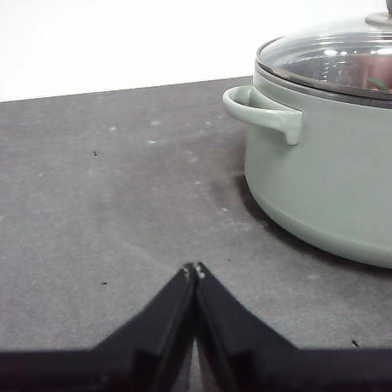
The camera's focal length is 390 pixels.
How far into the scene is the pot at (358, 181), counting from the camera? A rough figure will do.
around 10 inches
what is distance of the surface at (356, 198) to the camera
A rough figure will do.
around 10 inches
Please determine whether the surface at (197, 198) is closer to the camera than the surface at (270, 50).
no
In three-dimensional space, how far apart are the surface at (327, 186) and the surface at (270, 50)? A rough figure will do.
around 6 inches
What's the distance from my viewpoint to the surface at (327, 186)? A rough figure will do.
around 11 inches
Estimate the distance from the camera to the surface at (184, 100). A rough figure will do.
around 27 inches
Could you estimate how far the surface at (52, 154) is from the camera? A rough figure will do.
around 20 inches
